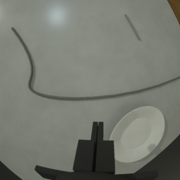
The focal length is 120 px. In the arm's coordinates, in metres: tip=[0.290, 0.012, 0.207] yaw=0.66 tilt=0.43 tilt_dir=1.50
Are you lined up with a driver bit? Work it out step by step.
Driver bit: pixel (132, 26)
Where the gripper would land: (86, 103)
Error right in the image ≈ 0.105 m
Error up in the image ≈ 0.177 m
Image right, in the arm's axes = (cos(yaw), sin(yaw)) = (cos(0.66), sin(0.66)) = (0.790, 0.613)
Image up, in the arm's axes = (-sin(yaw), cos(yaw)) = (-0.613, 0.790)
Move = error right × image right + error up × image up = 0.105 × (0.790, 0.613) + 0.177 × (-0.613, 0.790) = (-0.026, 0.204) m
Target = tip + move = (0.290, 0.012) + (-0.026, 0.204) = (0.264, 0.216) m
Length of the move = √((-0.026)² + 0.204²) = 0.206 m
Lined up (within 0.02 m)? 0.206 ≥ 0.02, so no
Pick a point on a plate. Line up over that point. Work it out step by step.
Plate: pixel (137, 134)
Where the gripper would land: (86, 103)
Error right in the image ≈ 0.134 m
Error up in the image ≈ -0.099 m
Image right, in the arm's axes = (cos(yaw), sin(yaw)) = (cos(0.66), sin(0.66)) = (0.790, 0.613)
Image up, in the arm's axes = (-sin(yaw), cos(yaw)) = (-0.613, 0.790)
Move = error right × image right + error up × image up = 0.134 × (0.790, 0.613) + (-0.099) × (-0.613, 0.790) = (0.167, 0.004) m
Target = tip + move = (0.290, 0.012) + (0.167, 0.004) = (0.457, 0.016) m
Length of the move = √(0.167² + 0.004²) = 0.167 m
Lined up already (within 0.02 m)? 0.167 ≥ 0.02, so no
